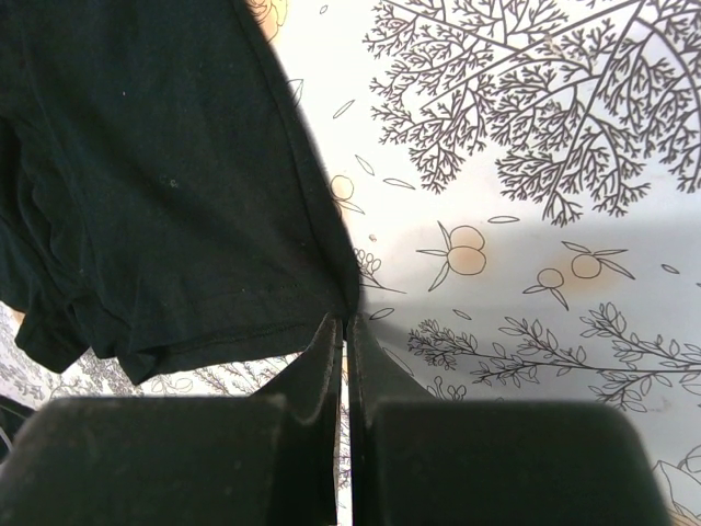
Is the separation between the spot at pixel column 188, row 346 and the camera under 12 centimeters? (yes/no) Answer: No
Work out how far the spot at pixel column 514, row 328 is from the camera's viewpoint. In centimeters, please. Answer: It's 12.2 centimeters away.
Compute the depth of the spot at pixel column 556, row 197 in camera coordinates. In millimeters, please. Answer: Somewhere near 103 millimeters.
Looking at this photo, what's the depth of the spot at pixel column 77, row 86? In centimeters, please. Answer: Its depth is about 17.3 centimeters.
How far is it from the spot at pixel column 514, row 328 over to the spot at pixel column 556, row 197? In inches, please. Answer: I'd say 1.5 inches.
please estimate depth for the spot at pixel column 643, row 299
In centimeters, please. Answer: 10.2 centimeters from the camera.
